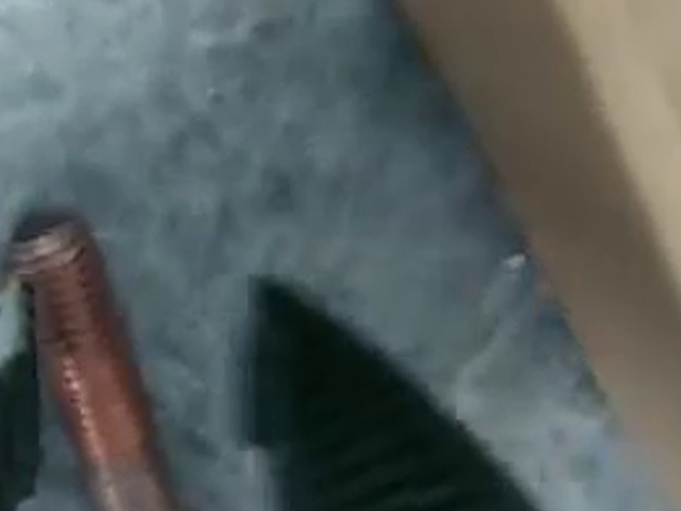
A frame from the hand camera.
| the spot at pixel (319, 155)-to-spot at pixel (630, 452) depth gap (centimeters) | 2.1 |
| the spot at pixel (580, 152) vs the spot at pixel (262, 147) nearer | spot at pixel (580, 152) |
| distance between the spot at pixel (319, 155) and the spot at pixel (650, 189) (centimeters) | 4.1 |
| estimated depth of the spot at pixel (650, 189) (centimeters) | 9.9 |
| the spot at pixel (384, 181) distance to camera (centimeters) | 13.3 |
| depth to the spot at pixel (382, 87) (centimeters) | 12.9 |
